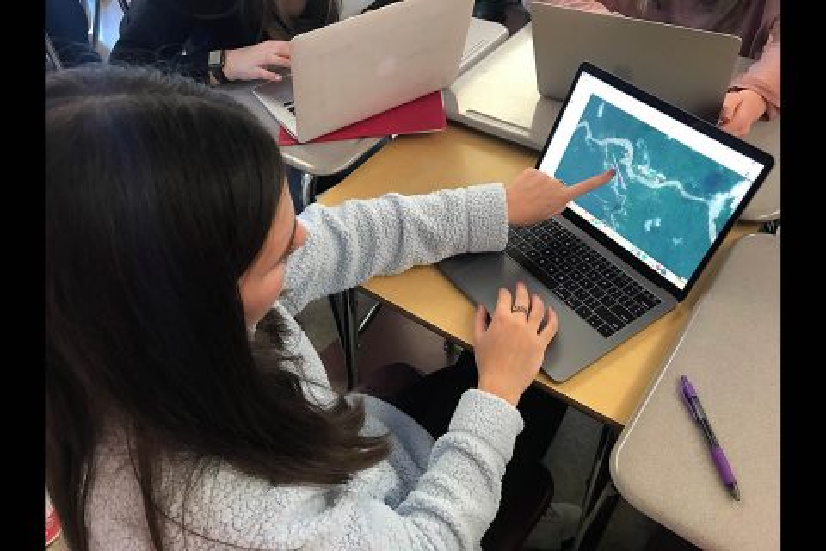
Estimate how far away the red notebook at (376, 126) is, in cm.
122.1
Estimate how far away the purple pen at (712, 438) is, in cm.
74.0
